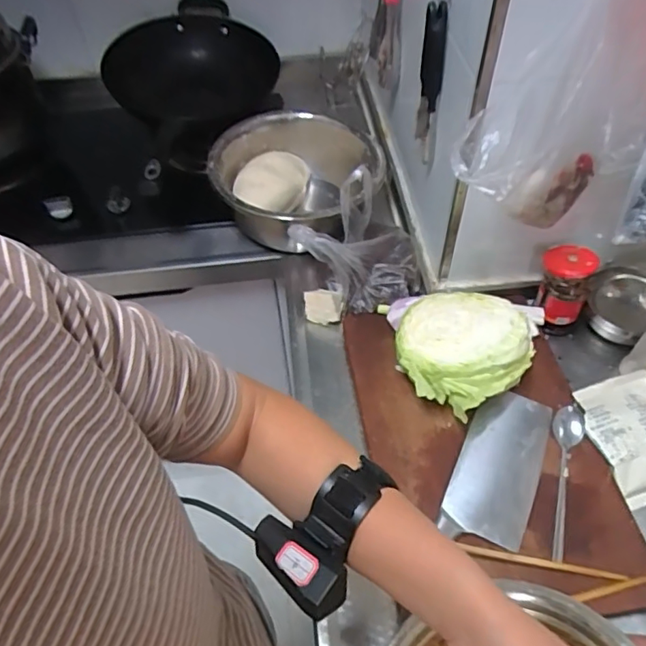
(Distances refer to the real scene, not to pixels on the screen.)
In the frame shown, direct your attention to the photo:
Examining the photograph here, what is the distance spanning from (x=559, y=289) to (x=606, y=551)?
321 mm

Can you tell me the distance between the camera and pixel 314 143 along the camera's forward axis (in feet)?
3.182

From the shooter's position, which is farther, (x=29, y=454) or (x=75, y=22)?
(x=75, y=22)

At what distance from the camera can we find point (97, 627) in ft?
0.787

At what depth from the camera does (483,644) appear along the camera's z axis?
30.3 centimetres

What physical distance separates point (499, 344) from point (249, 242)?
0.482 metres

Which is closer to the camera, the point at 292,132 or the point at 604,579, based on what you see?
the point at 604,579

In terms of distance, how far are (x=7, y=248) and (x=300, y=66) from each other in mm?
1180

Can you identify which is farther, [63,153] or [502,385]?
[63,153]

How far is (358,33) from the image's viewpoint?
1.224 m

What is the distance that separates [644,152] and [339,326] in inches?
16.87

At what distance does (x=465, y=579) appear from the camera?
1.043ft

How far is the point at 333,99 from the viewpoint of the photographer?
122.1cm

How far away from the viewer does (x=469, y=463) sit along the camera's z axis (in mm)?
628

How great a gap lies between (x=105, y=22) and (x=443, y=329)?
3.575ft

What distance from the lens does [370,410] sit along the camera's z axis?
27.04 inches

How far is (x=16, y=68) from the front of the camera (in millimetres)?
1032

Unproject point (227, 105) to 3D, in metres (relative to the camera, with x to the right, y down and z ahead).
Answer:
(-0.203, -0.465, 1.147)

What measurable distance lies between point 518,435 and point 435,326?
16.6cm

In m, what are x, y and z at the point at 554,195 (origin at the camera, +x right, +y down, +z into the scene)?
(0.270, -0.149, 0.628)

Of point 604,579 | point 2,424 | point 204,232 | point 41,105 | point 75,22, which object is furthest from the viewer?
point 75,22

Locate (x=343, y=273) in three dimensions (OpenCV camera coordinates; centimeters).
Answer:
(3.1, -7.4, 80.7)

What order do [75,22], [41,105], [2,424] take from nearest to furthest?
[2,424]
[41,105]
[75,22]
